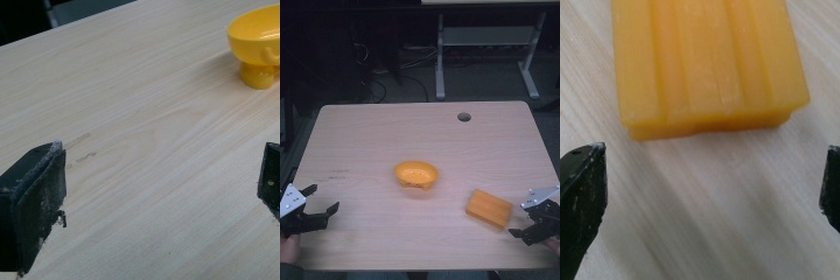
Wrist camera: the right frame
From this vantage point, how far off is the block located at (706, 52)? approx. 10.8 cm
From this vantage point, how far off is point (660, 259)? approx. 11.8 cm
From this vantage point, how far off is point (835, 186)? approx. 8.8 cm
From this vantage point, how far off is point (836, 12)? approx. 15.4 cm
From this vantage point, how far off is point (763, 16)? approx. 11.4 cm
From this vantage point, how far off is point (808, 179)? approx. 13.1 cm
